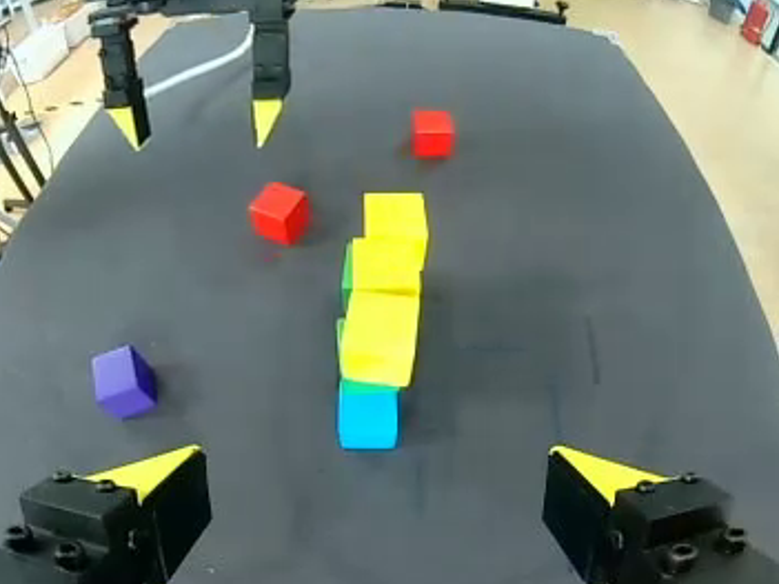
Of the yellow cube @ (x=382, y=323) and the blue cube @ (x=367, y=423), which one is farther from the camera? -> The blue cube sits farther back.
How much distance lies between the red cube @ (x=282, y=207) and the blue cube @ (x=367, y=423), point to point, in inches? No need to be exact. -> It comes to 6 inches.
teleop here, will the yellow cube @ (x=382, y=323) fit between the pads at 0.6 inches open? -> No.
